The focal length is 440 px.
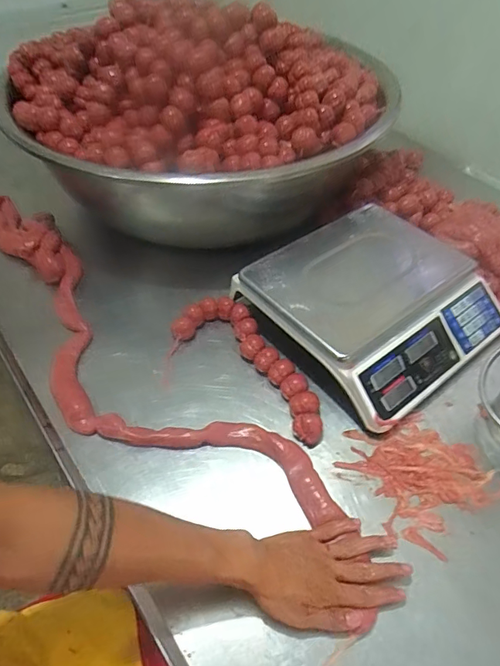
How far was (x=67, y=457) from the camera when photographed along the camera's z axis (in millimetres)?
571

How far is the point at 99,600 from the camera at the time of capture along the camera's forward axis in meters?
0.455

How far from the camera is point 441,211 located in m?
0.869

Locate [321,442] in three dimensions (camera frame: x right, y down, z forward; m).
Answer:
(0.098, 0.151, 0.589)

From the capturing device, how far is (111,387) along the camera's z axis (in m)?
0.633

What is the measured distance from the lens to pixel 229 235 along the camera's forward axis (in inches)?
33.08

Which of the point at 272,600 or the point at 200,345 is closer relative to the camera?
the point at 272,600

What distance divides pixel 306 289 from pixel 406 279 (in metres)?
0.156

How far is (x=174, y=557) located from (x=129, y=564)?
0.041m

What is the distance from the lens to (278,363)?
2.125ft

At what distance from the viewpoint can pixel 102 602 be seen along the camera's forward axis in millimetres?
453

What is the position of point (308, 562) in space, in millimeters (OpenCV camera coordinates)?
(62, 245, 448)

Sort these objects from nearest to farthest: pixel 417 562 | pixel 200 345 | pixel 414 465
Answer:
pixel 417 562 < pixel 414 465 < pixel 200 345

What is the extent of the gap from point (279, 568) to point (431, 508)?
22.8 centimetres

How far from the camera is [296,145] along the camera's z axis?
2.304 ft

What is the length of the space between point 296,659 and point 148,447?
29.9 centimetres

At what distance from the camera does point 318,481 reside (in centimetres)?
54.0

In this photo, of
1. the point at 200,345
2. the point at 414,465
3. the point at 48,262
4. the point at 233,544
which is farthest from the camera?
the point at 48,262

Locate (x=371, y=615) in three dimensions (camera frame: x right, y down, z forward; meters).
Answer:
(0.130, 0.304, 0.448)

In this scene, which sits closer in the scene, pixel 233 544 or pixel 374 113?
pixel 233 544

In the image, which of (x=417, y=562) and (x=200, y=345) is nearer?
(x=417, y=562)

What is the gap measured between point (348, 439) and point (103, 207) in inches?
22.82

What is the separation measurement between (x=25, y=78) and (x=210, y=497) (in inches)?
30.95
